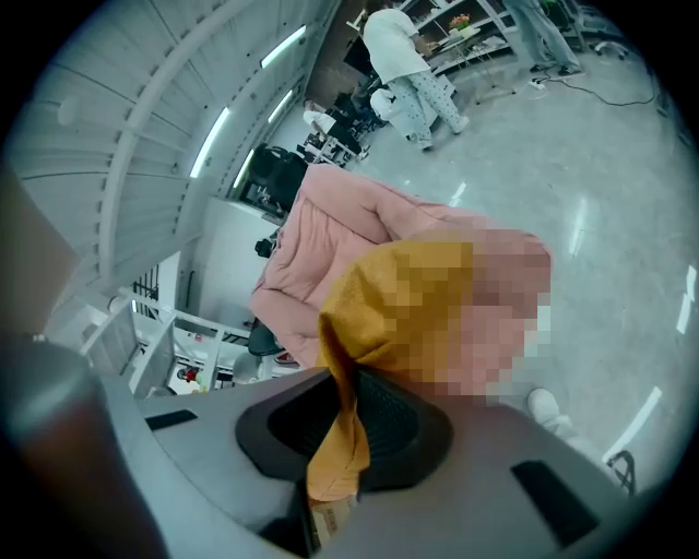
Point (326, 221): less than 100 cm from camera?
Yes
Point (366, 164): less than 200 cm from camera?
No
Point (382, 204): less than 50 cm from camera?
Yes
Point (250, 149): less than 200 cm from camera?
No
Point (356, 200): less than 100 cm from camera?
Yes
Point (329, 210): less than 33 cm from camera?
No
